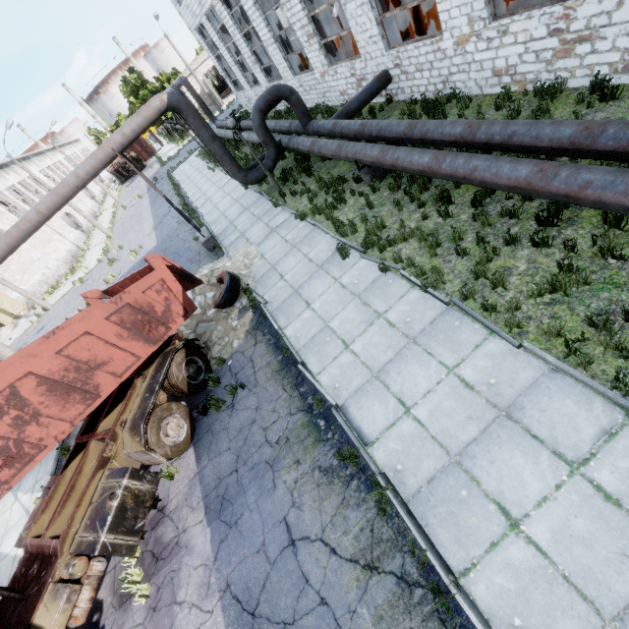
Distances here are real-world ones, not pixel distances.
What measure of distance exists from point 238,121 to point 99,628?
2621 centimetres

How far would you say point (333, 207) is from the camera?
10.6 meters

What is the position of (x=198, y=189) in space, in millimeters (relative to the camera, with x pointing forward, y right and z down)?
(23094, -8552, -9201)

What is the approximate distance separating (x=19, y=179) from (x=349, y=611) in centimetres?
4817

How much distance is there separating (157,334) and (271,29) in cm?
1873

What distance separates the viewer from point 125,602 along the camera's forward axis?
618 cm

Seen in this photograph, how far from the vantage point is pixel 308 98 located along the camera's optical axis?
63.1 feet

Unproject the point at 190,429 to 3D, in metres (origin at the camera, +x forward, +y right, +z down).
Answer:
(7.78, -3.08, 2.86)

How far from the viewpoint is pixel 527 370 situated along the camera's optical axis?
480 cm

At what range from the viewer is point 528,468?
13.5 feet

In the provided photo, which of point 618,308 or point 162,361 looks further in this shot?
point 162,361

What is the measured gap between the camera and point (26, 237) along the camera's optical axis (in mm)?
11383

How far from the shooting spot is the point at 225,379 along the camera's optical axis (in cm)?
844

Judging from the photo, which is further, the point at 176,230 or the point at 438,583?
the point at 176,230

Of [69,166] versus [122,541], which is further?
[69,166]

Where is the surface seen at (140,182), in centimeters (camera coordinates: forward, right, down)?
(4391, -2435, -1845)

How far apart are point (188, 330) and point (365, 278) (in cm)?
614

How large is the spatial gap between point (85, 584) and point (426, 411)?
6671mm

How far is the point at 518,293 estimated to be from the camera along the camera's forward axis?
558cm

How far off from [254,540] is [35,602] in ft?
12.0

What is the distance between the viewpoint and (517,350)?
504 cm

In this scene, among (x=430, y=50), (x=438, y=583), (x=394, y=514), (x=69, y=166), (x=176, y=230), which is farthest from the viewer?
(x=69, y=166)

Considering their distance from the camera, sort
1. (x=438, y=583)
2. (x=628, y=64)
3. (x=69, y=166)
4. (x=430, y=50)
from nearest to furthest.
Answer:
(x=438, y=583)
(x=628, y=64)
(x=430, y=50)
(x=69, y=166)
